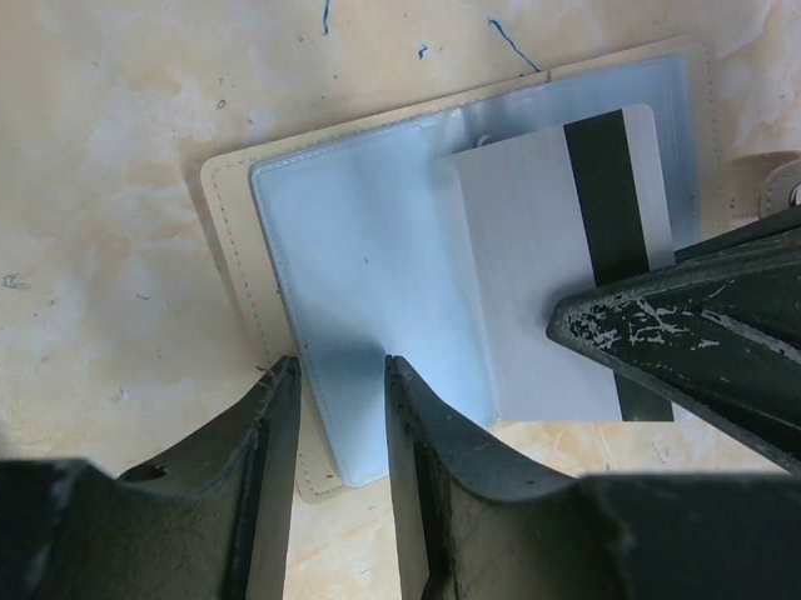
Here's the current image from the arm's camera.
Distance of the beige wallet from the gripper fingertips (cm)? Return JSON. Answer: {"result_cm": 13.7}
